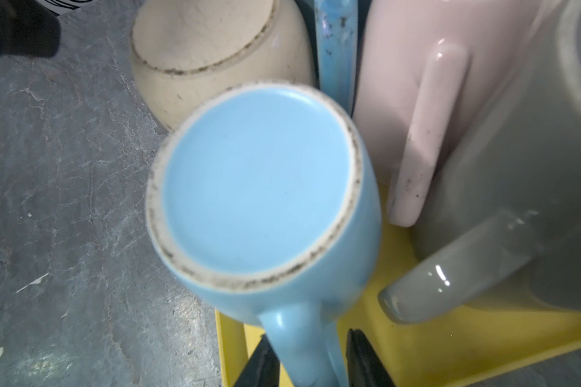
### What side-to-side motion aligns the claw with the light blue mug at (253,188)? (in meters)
left 0.014 meters

